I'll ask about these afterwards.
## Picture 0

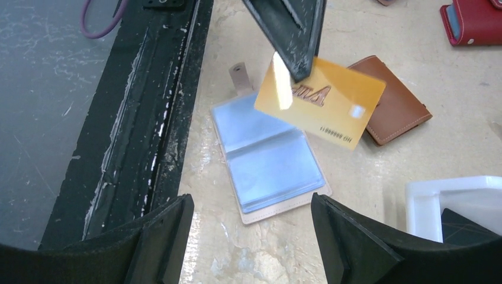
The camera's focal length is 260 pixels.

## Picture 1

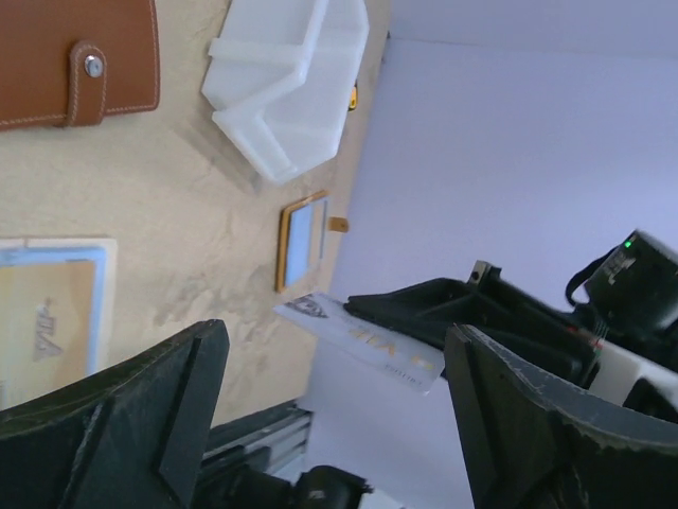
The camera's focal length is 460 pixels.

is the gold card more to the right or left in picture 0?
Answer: right
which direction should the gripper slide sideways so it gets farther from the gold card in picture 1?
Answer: right
